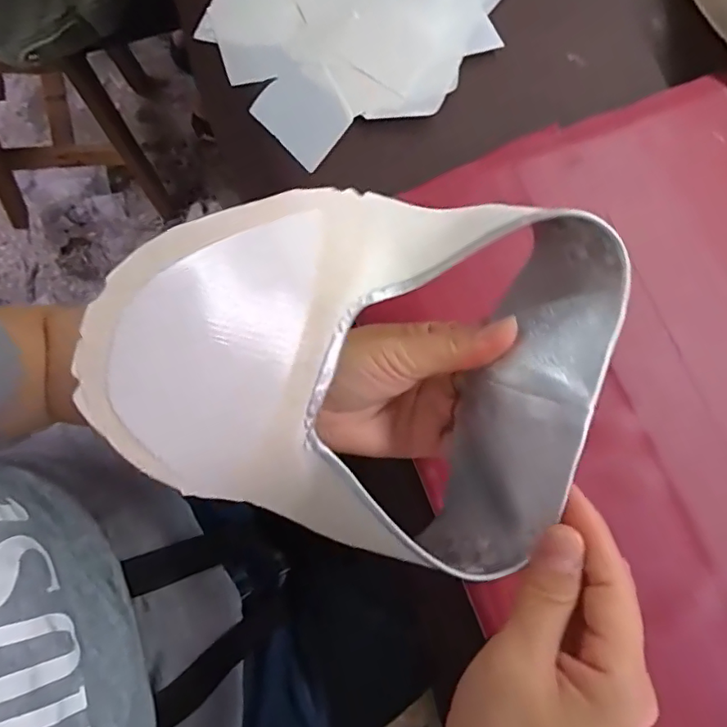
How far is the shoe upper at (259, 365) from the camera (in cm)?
22.2
